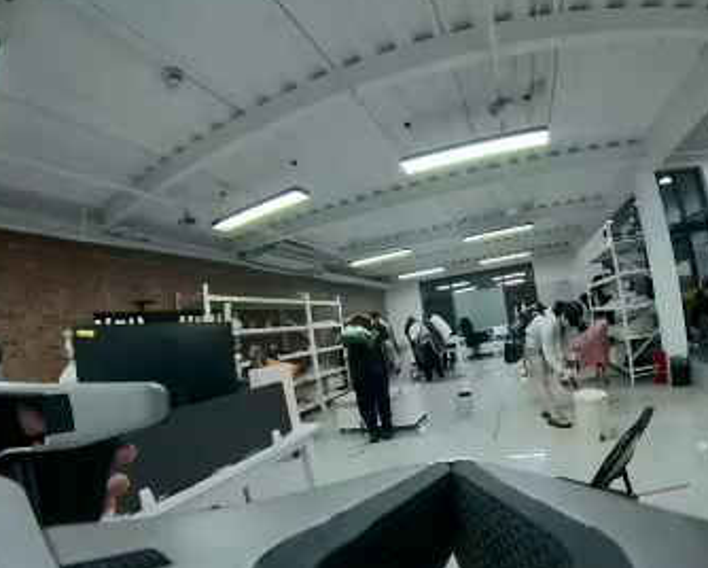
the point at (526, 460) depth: 1.97 meters.
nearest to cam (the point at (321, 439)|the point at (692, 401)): The point at (692, 401).
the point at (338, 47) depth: 1.81 meters.
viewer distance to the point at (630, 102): 1.97 meters.
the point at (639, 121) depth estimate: 2.21 meters.
